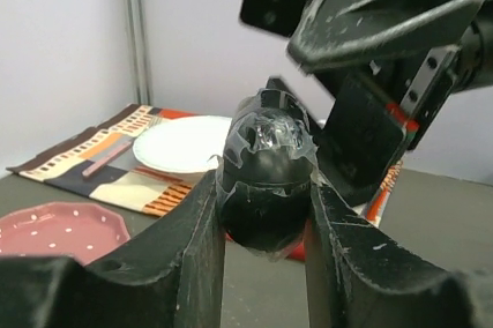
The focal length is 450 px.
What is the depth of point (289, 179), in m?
0.11
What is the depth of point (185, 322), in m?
0.07
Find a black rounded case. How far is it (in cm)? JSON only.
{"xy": [266, 163], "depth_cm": 11.2}
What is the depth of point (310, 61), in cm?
15.0
